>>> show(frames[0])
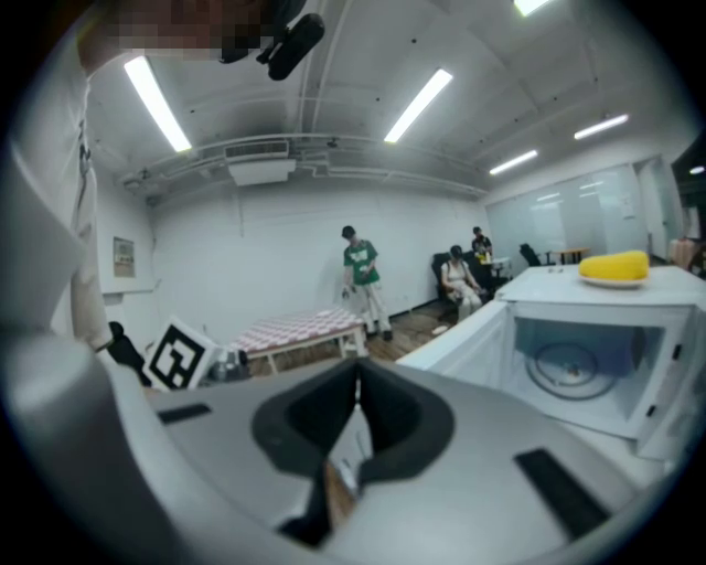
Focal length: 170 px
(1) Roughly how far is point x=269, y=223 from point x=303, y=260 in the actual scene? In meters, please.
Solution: about 0.89 m
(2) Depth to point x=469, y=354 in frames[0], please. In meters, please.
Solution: about 0.20 m
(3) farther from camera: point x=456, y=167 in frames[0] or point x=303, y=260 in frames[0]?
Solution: point x=456, y=167 in frames[0]
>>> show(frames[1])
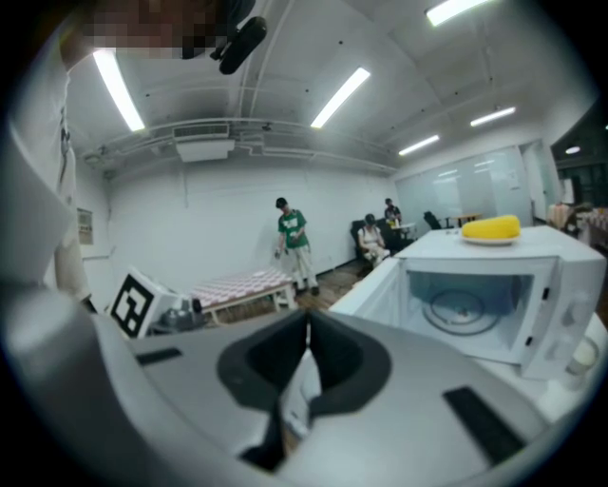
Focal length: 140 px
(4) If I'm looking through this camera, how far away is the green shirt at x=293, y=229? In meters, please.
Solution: about 2.52 m
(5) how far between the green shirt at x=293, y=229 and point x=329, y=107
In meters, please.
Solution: about 2.03 m
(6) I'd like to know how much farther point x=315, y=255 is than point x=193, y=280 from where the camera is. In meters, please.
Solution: about 1.15 m
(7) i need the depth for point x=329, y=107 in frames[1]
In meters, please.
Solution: about 1.61 m
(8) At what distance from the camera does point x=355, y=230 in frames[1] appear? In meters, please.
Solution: about 3.27 m
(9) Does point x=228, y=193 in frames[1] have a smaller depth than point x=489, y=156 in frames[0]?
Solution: yes
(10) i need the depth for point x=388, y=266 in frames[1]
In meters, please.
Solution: about 0.29 m
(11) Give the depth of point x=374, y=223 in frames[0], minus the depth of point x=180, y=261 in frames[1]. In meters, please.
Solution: 1.11 m
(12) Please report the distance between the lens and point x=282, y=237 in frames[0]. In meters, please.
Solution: about 2.66 m
